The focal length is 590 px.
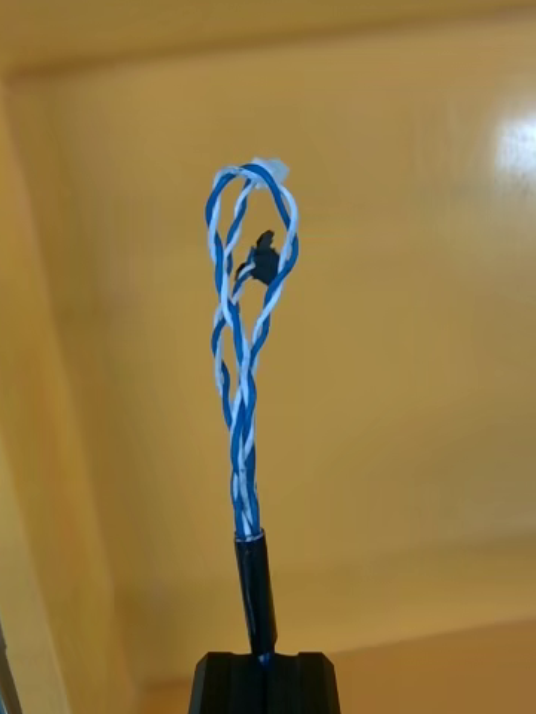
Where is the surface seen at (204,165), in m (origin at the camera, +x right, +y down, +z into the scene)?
(-0.025, -0.074, 0.230)

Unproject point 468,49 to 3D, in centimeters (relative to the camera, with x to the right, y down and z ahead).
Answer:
(7.7, -11.9, 23.0)

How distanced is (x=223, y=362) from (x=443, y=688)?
0.560 ft

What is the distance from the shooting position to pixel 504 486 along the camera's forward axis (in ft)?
0.861

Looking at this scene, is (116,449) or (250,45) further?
(116,449)

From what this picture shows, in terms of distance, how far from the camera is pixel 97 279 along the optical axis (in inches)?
9.24

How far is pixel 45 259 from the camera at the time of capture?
0.759 feet

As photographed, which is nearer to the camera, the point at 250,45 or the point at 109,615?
the point at 250,45

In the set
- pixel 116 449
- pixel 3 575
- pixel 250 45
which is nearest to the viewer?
pixel 3 575

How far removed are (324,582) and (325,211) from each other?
6.46 inches

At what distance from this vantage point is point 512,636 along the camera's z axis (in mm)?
270

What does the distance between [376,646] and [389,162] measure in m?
0.218

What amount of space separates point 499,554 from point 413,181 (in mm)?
173

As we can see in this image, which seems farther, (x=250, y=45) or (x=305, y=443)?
(x=305, y=443)

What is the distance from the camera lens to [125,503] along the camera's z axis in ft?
0.824

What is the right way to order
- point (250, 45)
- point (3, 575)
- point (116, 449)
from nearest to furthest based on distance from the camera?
1. point (3, 575)
2. point (250, 45)
3. point (116, 449)

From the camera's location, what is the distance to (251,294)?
0.789ft

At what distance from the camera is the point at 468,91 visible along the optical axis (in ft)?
0.764

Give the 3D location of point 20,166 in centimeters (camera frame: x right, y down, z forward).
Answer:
(-9.4, -7.2, 22.4)

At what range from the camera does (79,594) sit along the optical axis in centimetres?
22.0

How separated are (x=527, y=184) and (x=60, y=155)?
18.5cm

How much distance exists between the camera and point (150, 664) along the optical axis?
26.5 cm

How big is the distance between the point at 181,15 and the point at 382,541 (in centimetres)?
22.1
